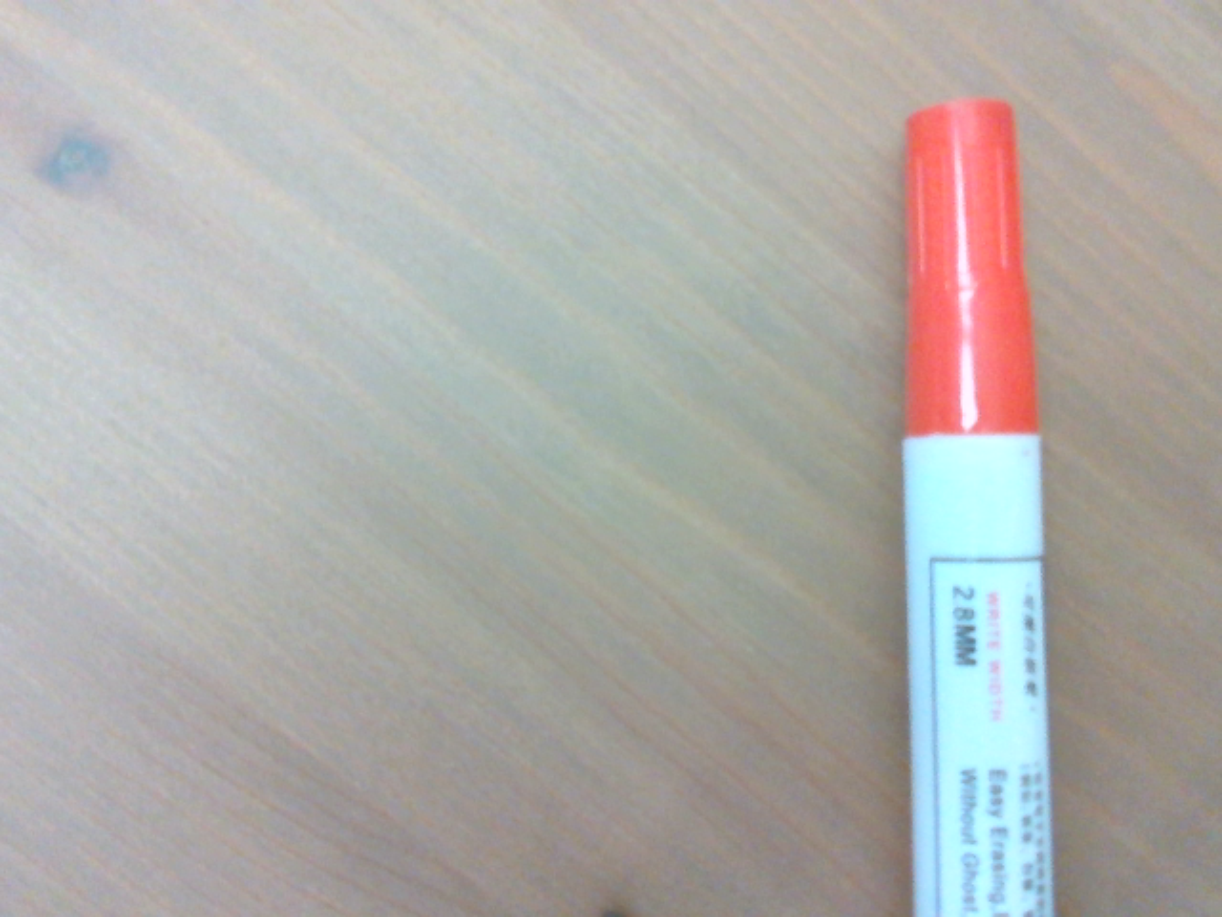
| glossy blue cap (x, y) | not in the image |
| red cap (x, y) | column 972, row 268 |
